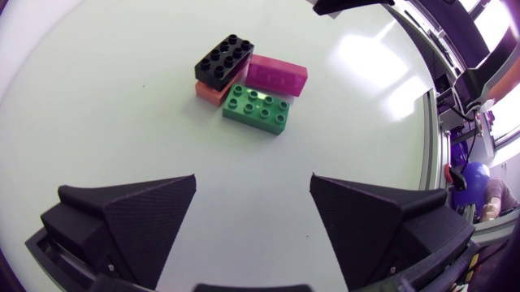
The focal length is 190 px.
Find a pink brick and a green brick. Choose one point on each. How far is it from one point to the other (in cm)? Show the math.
Pink brick: pixel (275, 75), depth ~ 19.0 cm
Green brick: pixel (257, 109), depth ~ 18.3 cm
Offset across the image ~ 4.3 cm
Depth offset = 19.0 - 18.3 = 0.7 cm
Total distance = sqrt(offset across the image**2 + depth offset**2) = sqrt(4.3**2 + 0.7**2) = 4.4 cm
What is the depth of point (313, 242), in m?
0.161
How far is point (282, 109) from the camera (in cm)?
18.3
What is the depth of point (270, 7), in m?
0.281
